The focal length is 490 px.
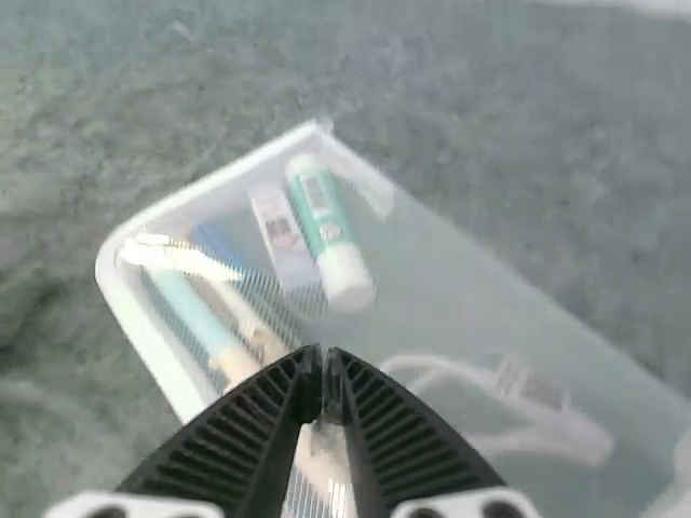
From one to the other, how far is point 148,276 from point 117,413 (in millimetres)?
60

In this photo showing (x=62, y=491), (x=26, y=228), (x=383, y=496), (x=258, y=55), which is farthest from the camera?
(x=258, y=55)

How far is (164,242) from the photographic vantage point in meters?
0.232

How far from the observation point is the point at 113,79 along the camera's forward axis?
0.348 m

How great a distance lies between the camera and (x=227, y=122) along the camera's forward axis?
318 mm

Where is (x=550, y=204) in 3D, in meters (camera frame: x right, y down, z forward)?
(0.107, -0.030, 0.266)

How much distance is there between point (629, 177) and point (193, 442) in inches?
10.83

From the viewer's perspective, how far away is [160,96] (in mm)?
335

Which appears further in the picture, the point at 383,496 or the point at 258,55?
the point at 258,55

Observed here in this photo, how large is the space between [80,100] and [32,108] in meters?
0.030

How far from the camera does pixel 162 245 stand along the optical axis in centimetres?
23.1

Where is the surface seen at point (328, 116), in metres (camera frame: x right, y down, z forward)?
(-0.017, -0.095, 0.322)

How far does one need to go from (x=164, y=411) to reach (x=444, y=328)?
0.402 feet

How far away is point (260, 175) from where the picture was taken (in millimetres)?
256

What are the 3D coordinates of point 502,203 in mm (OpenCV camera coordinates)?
(81, -31, 268)

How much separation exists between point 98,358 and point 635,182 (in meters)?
0.289

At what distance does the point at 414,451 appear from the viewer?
9.1 cm

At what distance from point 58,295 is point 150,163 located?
0.097m

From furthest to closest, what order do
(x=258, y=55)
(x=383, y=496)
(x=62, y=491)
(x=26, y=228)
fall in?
(x=258, y=55) > (x=26, y=228) > (x=62, y=491) > (x=383, y=496)

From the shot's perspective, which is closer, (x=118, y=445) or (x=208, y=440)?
(x=208, y=440)

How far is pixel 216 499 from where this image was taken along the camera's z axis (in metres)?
0.079

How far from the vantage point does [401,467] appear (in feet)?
0.285
